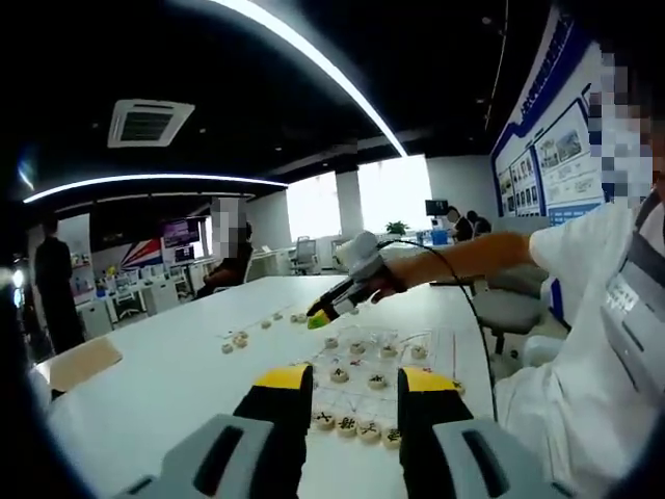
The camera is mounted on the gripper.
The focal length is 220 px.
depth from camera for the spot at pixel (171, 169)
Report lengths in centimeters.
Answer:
287.9 cm
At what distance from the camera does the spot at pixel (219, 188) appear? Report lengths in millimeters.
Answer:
4978 mm
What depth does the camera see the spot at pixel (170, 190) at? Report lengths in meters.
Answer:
3.903 m
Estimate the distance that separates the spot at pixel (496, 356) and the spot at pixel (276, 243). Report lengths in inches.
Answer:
232.9 in
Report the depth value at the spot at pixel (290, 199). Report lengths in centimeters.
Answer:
582.5 cm
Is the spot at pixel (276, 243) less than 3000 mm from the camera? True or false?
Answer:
False
